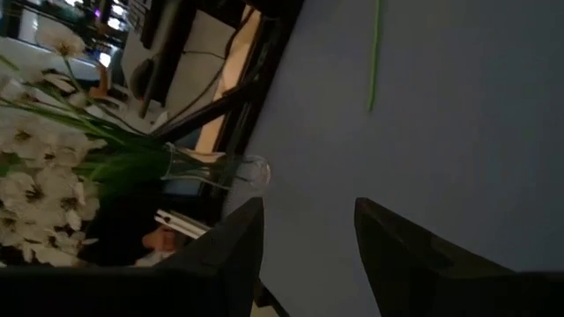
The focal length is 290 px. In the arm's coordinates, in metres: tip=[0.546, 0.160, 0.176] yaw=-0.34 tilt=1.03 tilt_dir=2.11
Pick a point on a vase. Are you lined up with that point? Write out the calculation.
Vase: at (224, 170)
Spot straight below the gripper: (480, 215)
Offset right in the picture: about -0.286 m
Offset up in the picture: about 0.067 m
Picture right, in the arm's axes = (cos(yaw), sin(yaw)) = (cos(-0.34), sin(-0.34)) = (0.943, -0.333)
Picture up, in the arm's axes = (-sin(yaw), cos(yaw)) = (0.333, 0.943)
Move = offset right * picture right + offset up * picture up = -0.286 * (0.943, -0.333) + 0.067 * (0.333, 0.943) = (-0.247, 0.158) m
New position = tip + move = (0.546, 0.160) + (-0.247, 0.158) = (0.299, 0.318) m
Distance to move = sqrt((-0.247)^2 + 0.158^2) = 0.293 m
Lined up (within 0.02 m)? 0.293 >= 0.02, so no
